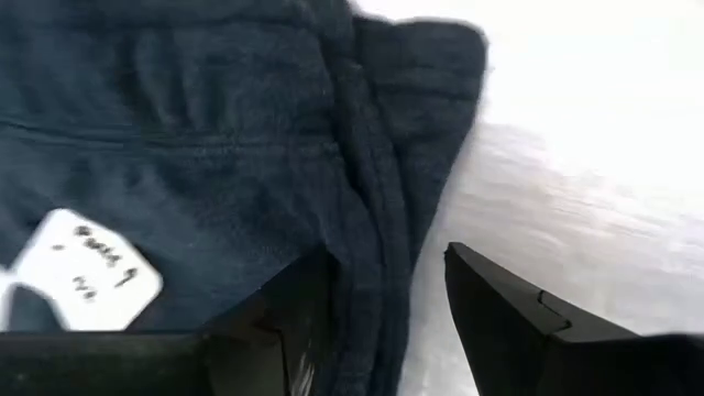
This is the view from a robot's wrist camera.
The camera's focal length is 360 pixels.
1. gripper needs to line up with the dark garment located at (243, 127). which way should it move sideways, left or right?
Left
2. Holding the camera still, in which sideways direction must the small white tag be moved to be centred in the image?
Right
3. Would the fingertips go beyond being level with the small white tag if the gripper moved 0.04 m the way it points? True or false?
True
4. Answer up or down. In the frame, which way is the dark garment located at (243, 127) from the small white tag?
Up
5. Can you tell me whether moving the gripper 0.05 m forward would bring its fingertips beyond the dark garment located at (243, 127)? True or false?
True
